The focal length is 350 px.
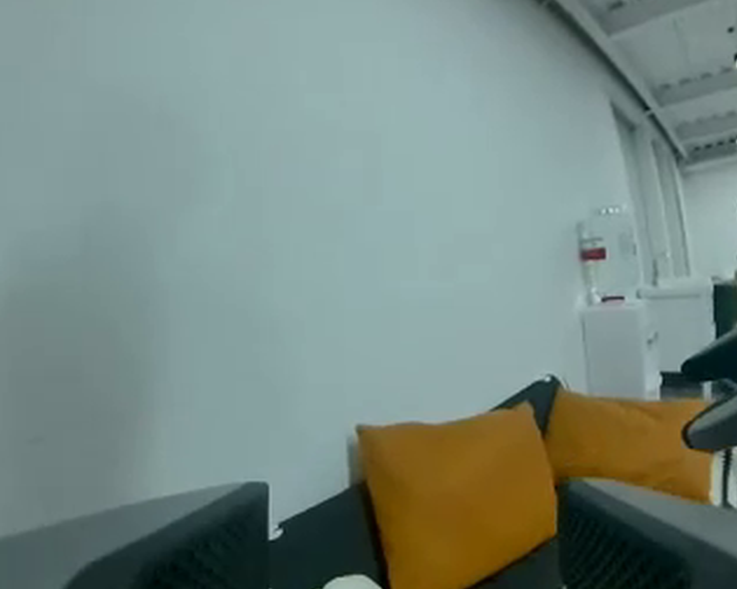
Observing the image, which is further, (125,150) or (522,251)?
(522,251)

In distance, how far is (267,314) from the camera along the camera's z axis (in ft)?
2.56

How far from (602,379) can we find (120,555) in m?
1.92

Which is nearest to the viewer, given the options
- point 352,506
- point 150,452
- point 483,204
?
point 150,452

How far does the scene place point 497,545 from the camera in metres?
0.69

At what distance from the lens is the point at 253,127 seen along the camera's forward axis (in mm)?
806

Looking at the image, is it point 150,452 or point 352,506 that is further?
point 352,506

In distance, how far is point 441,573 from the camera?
0.63 meters

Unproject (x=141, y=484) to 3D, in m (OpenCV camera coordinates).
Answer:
(-0.442, 0.354, 0.575)

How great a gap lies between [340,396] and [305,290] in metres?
0.27

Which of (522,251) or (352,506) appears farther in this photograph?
(522,251)

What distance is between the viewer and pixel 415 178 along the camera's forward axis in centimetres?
109.2

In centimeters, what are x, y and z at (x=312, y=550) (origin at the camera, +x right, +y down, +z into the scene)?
(-13.5, 55.3, 66.5)

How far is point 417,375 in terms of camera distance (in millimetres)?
991

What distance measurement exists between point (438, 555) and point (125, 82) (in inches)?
48.17

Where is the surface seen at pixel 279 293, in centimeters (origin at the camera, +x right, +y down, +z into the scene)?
(-20.2, -0.3, 80.0)

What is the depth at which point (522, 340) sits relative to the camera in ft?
4.29

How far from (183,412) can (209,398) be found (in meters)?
0.06

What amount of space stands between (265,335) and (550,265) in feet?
4.31

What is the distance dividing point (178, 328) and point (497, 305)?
3.364 feet

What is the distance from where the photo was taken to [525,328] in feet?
4.36

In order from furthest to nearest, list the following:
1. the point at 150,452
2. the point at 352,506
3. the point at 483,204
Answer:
1. the point at 483,204
2. the point at 352,506
3. the point at 150,452

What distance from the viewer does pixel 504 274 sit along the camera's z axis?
1.29m
